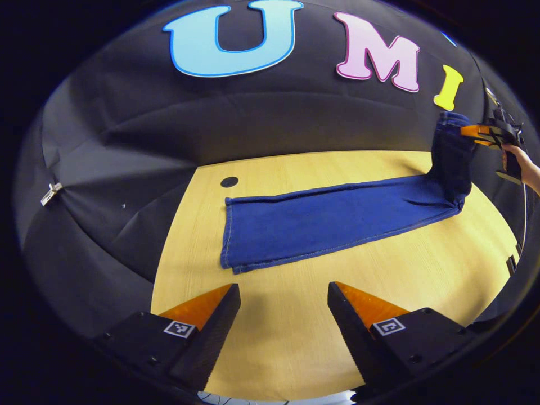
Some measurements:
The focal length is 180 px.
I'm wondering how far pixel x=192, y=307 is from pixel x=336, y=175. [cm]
50.4 cm
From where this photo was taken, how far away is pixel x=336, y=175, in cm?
49.8 cm
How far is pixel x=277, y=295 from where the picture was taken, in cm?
25.2 cm
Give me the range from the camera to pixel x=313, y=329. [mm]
197 mm
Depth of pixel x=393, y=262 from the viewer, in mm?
262 mm
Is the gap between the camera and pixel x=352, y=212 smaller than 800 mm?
Yes
